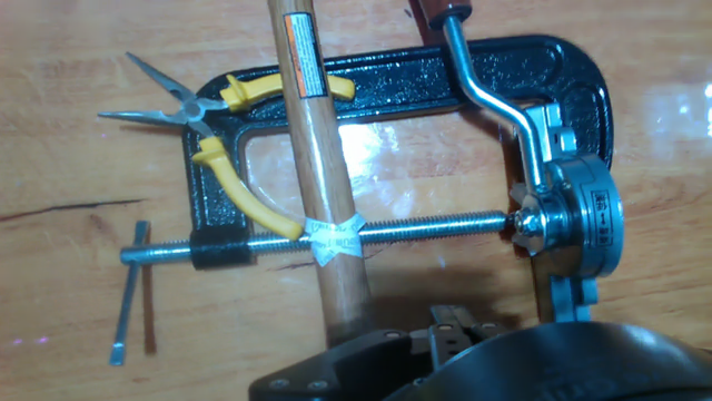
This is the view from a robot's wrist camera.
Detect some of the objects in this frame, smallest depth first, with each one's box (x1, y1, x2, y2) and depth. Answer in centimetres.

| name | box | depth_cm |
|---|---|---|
| wooden tool handle | [268, 0, 372, 348] | 31.7 |
| yellow handled pliers | [99, 53, 355, 241] | 32.8 |
| black C-clamp | [182, 36, 613, 270] | 35.1 |

